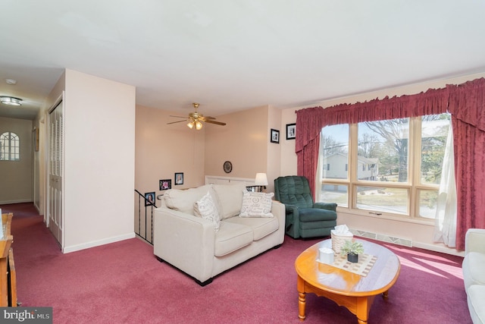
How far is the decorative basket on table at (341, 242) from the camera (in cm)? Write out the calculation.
Opposite edges: (336, 230), (336, 253)
True size: about 21.9 cm
Size in the image = 253 - 230 = 23 px
Focal length: about 220 px
Depth = focal length * true size / size in the image = 220 * 21.9 / 23 = 209.5 cm
